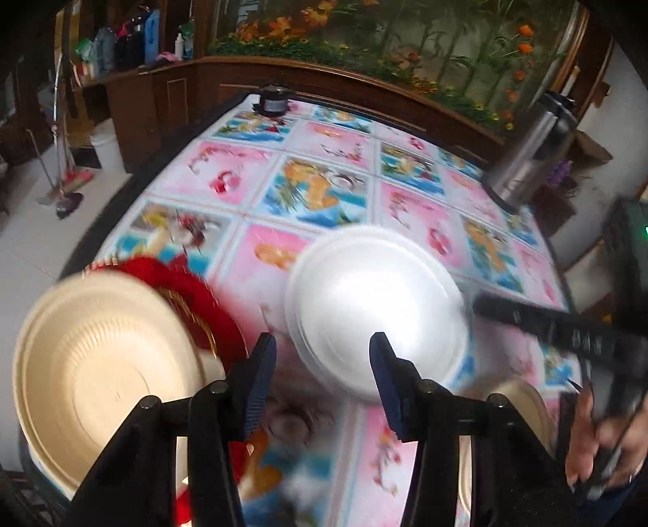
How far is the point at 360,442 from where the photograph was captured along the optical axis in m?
0.165

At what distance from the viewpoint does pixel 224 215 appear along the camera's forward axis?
0.257 meters

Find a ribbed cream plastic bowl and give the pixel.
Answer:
(105,373)

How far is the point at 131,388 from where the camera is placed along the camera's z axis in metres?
0.117

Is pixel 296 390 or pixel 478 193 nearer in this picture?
pixel 296 390

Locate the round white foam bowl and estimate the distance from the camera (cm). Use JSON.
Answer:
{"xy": [377, 307], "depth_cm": 21.9}

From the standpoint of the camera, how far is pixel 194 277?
0.162 m

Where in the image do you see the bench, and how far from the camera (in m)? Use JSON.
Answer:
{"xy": [324, 161], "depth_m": 0.349}

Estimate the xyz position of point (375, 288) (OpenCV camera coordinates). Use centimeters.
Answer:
(4.8, 1.4, 22.3)

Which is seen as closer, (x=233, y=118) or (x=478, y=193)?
(x=233, y=118)

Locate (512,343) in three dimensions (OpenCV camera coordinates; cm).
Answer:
(24.8, 9.3, 24.8)

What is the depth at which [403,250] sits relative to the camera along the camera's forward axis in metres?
0.219

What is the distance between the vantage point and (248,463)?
139mm

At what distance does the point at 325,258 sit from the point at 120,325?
0.557 feet

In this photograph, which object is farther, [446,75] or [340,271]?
[446,75]

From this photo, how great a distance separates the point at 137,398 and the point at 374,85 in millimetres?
1274

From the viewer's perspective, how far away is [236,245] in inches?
9.41

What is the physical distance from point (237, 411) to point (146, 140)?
1.632 m

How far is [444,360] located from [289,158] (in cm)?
32.3

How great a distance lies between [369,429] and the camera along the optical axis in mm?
172
